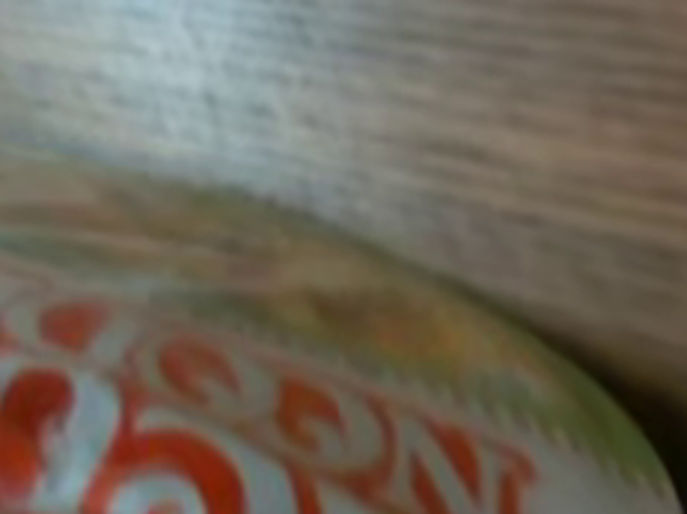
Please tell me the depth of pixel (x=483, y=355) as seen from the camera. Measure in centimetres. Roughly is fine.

Around 12 centimetres.

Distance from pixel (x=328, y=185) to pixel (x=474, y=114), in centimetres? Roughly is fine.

Close to 2 centimetres.

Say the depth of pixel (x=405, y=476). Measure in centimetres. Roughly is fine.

9 centimetres.

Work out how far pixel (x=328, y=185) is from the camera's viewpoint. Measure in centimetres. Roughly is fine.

Looks like 14 centimetres.

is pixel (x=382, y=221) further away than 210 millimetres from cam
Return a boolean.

False

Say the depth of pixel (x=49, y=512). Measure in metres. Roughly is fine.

About 0.07 metres from the camera.

